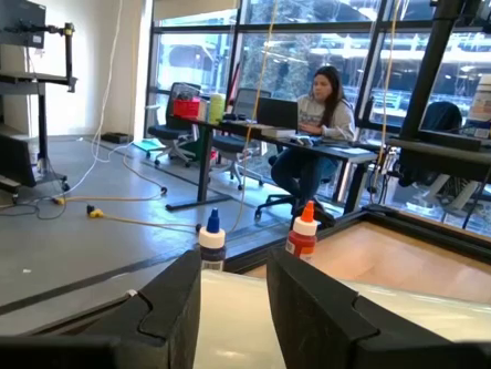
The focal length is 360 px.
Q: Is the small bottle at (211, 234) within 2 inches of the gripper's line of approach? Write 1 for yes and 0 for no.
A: 0
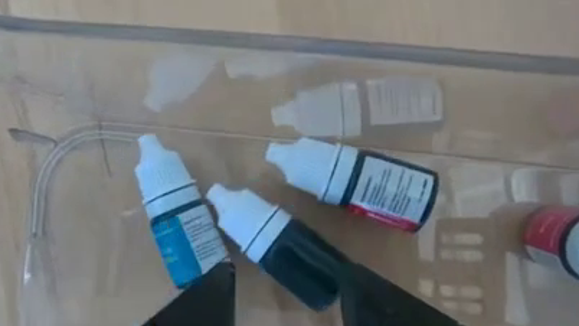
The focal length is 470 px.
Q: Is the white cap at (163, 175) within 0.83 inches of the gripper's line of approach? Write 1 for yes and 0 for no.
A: 0
